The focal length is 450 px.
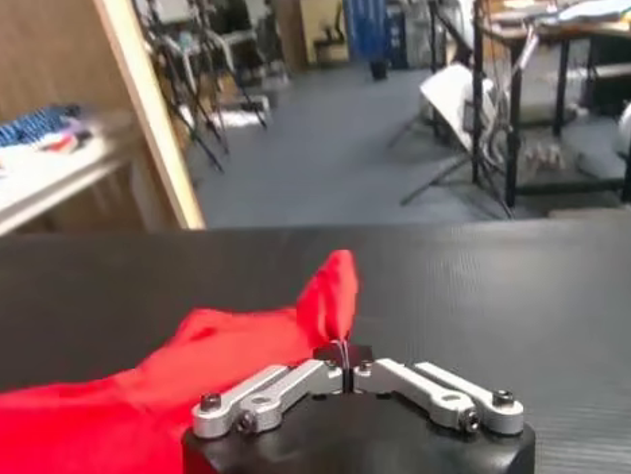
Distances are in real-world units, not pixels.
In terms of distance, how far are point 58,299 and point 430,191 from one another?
2205 mm

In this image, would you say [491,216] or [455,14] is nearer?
[491,216]

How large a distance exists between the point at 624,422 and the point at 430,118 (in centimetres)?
344.3

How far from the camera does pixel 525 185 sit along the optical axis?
2129 mm

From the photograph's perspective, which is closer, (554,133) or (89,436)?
(89,436)

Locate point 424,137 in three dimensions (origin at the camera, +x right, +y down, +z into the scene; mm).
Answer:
(790, -724, 3231)

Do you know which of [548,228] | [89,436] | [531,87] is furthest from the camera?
[531,87]

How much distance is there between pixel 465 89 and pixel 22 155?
277.6cm

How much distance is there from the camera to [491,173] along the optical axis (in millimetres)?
2305

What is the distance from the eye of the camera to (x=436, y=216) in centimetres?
212.1

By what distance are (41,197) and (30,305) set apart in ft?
1.649

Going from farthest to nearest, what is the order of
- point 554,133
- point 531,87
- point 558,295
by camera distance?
point 531,87 → point 554,133 → point 558,295

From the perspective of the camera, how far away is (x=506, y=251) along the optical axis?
0.338 m

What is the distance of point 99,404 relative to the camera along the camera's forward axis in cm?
23.0

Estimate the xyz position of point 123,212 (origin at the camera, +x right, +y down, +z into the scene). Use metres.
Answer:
(-0.498, -0.063, 1.156)

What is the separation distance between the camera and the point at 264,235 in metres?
0.428

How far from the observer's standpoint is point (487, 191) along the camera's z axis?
2.261 metres

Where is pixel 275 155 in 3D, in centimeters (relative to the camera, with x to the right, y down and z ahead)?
(-30.4, -61.9, 342.9)

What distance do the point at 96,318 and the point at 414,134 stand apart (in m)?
3.226

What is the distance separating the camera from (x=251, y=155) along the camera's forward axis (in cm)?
353.0

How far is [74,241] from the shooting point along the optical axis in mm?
494

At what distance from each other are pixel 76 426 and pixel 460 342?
216 millimetres

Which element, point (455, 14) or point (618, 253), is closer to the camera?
point (618, 253)
